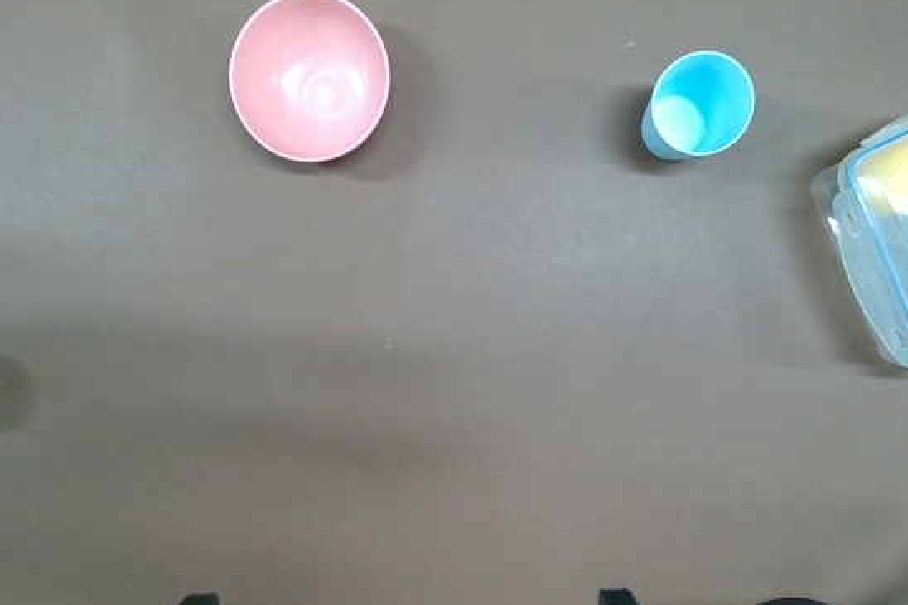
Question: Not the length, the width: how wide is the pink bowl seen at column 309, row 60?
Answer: 13.5 centimetres

